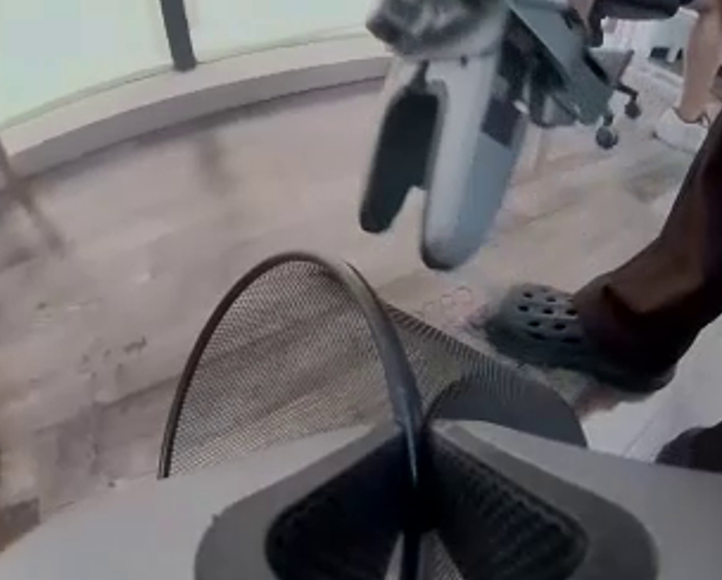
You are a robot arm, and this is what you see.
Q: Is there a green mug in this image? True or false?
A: false
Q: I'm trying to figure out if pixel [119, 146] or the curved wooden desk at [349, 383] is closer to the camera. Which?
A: no curved wooden desk visible
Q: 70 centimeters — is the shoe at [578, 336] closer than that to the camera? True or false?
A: true
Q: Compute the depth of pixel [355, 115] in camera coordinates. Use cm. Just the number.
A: 92.9
